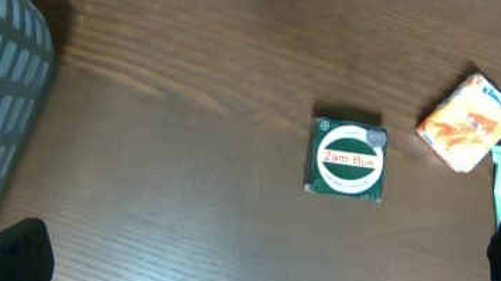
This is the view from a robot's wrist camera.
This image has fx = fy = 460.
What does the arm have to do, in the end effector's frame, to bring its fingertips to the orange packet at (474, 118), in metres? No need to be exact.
right by 0.18, then down by 0.13, then forward by 0.27
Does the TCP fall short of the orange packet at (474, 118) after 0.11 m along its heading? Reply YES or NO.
YES.
